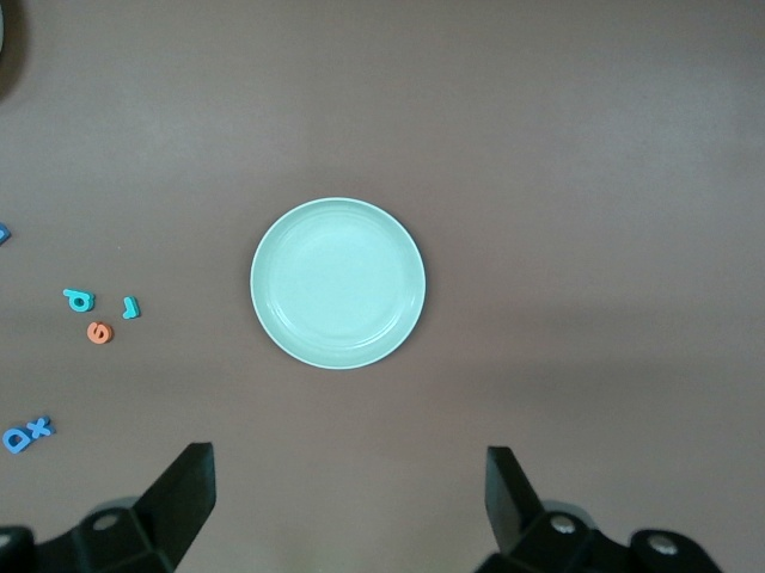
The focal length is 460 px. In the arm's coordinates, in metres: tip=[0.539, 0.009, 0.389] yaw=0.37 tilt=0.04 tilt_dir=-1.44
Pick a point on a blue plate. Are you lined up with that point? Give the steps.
Blue plate: at (338, 271)
Where the gripper would land: (376, 287)
Offset right in the image ≈ -0.043 m
Offset up in the image ≈ 0.020 m
Image right, in the arm's axes = (cos(yaw), sin(yaw)) = (cos(0.37), sin(0.37)) = (0.932, 0.362)
Image up, in the arm's axes = (-sin(yaw), cos(yaw)) = (-0.362, 0.932)
Move = offset right · image right + offset up · image up = -0.043 · (0.932, 0.362) + 0.020 · (-0.362, 0.932) = (-0.047, 0.003) m
New position = tip + move = (0.539, 0.009) + (-0.047, 0.003) = (0.492, 0.012) m
Distance to move = √((-0.047)² + 0.003²) = 0.047 m
Lined up (within 0.02 m)? 0.047 ≥ 0.02, so no
